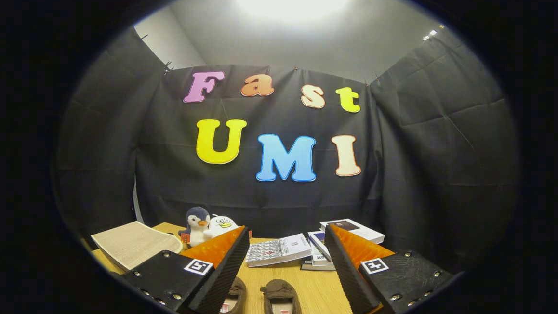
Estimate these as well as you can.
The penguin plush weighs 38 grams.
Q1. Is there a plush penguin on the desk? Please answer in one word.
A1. Yes

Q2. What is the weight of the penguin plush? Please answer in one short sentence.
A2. The penguin plush weighs 38 grams.

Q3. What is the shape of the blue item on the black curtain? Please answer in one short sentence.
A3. It is shaped like the letter M.

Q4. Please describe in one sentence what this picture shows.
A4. A wide-angle view shows a gripper with black and orange fingers over a light wooden desk holding a penguin plush and various other items, with colourful letters reading "Fast UMI" on a black curtain behind it.

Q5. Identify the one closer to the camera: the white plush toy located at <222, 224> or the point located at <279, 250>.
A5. The point located at <279, 250>

